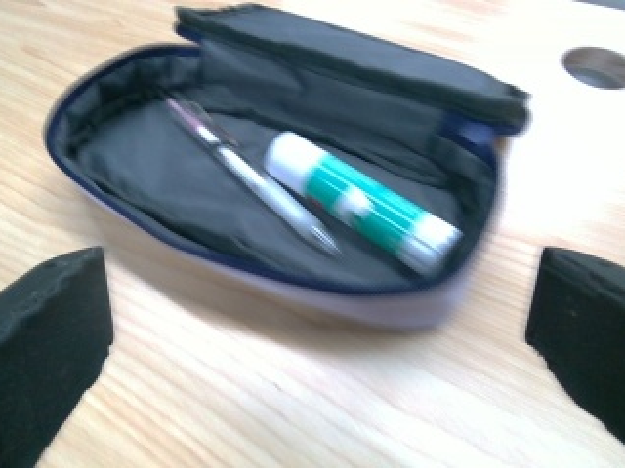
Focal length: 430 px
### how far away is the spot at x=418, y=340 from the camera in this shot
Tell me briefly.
Roughly 19.0 cm from the viewpoint.

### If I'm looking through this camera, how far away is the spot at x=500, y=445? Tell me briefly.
Roughly 16.7 cm from the viewpoint.

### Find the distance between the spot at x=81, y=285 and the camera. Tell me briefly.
Somewhere near 7.2 cm.

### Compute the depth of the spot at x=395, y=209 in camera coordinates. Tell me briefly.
Its depth is about 19.0 cm.

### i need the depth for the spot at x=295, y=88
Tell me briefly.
The spot at x=295, y=88 sits about 24.2 cm away.

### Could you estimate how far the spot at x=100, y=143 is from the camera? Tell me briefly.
About 23.0 cm.

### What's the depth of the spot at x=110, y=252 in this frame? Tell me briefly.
About 21.1 cm from the camera.

